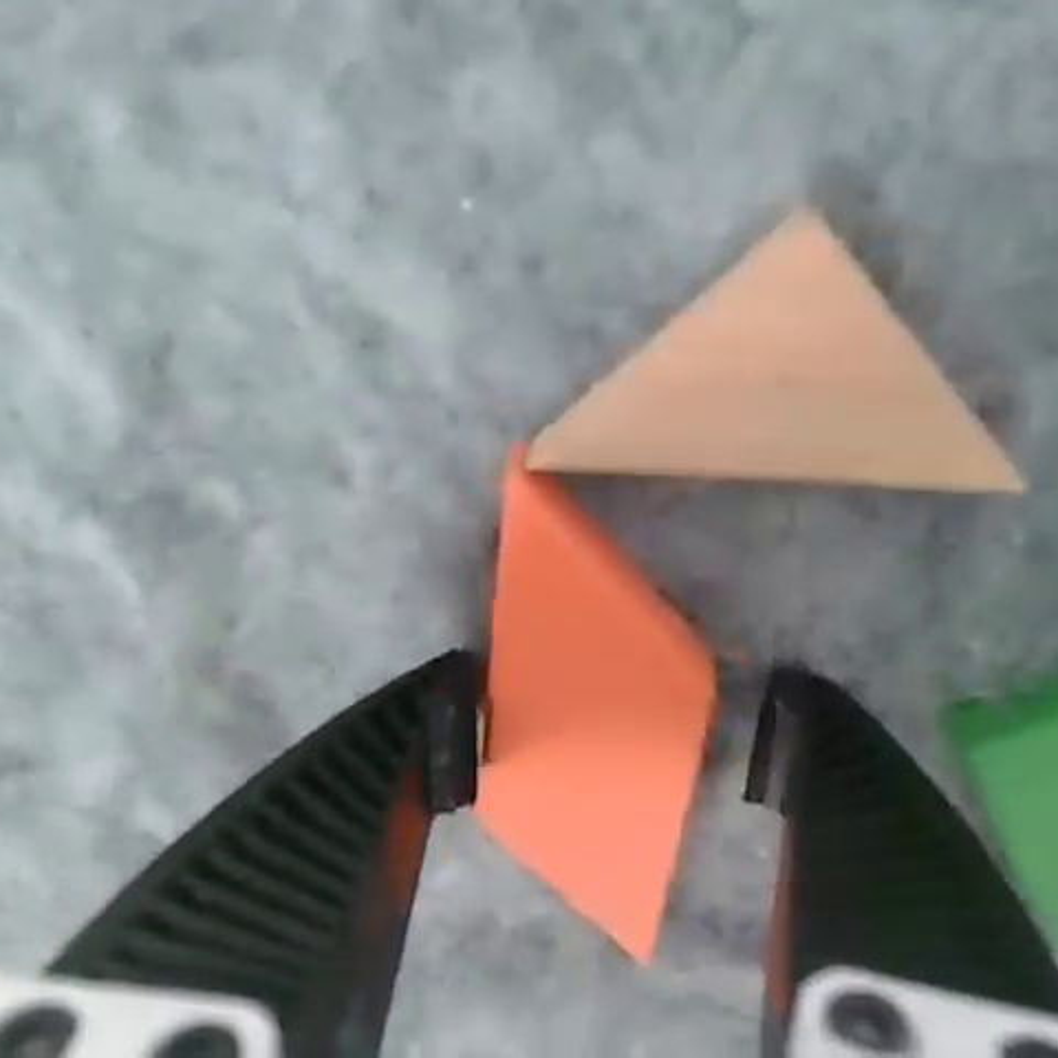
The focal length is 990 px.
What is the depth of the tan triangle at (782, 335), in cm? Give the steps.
Actual size: about 2.4 cm
Edges: (775, 482), (788, 217)
Size in pixels = sqrt((788 - 775)^2 + (482 - 217)^2) = 265 px
Distance = focal length * actual size / size in pixels = 990 * 2.4 / 265 = 9.0 cm
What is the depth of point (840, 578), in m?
0.103
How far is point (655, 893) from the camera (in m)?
0.125
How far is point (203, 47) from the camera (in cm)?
8.2
